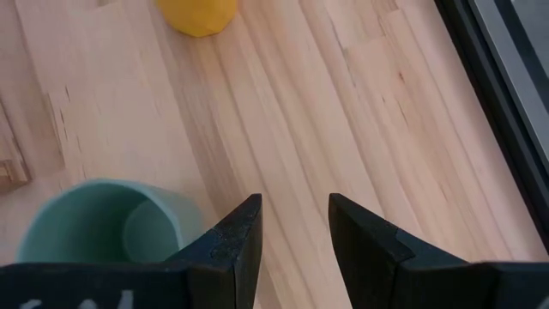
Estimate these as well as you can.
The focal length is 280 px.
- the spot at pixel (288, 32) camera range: 0.270 m
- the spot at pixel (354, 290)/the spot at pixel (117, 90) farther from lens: The spot at pixel (117, 90)
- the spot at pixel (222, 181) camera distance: 0.250 m
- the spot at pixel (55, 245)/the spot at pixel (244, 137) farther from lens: The spot at pixel (244, 137)
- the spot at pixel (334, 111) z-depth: 0.263 m
